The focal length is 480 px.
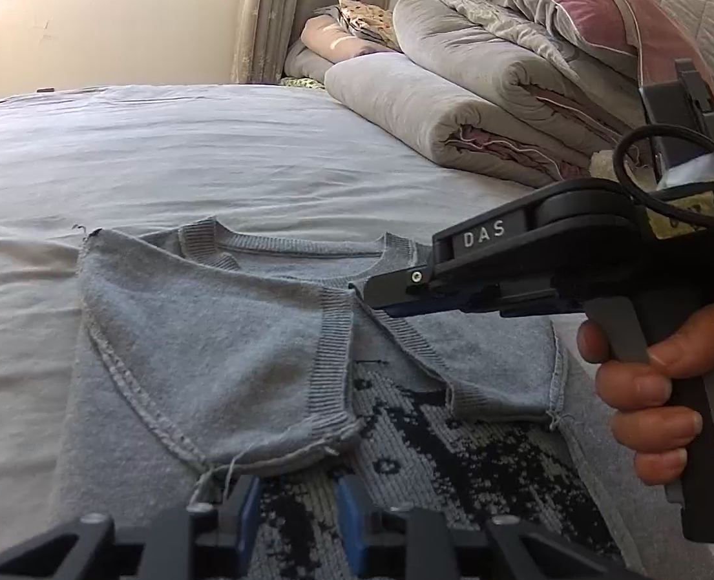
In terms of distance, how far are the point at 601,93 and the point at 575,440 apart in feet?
2.147

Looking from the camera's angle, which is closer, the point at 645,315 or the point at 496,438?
the point at 645,315

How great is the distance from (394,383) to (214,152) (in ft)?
1.541

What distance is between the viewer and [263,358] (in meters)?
0.254

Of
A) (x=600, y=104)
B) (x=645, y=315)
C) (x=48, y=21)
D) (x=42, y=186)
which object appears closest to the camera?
(x=645, y=315)

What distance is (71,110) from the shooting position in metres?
0.813

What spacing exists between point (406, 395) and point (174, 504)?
13.6 centimetres

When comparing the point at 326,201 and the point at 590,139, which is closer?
the point at 326,201

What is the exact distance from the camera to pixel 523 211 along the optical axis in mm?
166

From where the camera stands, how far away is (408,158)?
0.758 metres

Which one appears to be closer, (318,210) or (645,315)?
(645,315)

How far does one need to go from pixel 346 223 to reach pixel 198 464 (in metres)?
0.308

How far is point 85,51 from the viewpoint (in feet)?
5.870

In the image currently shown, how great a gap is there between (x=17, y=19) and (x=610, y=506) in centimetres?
253.5

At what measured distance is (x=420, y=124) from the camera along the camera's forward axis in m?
0.763

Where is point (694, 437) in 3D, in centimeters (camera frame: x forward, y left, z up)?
(14.4, -13.0, -4.8)

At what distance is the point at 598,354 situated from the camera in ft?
0.630

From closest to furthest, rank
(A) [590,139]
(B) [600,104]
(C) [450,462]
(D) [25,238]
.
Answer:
(C) [450,462], (D) [25,238], (B) [600,104], (A) [590,139]

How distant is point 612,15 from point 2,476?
0.833 metres

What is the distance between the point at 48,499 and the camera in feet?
0.489

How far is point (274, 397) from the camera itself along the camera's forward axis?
0.230 meters

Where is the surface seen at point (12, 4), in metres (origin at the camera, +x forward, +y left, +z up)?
(1.501, 1.468, 1.418)

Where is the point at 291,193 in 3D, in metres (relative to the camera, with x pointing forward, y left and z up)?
(0.514, 0.068, 0.106)
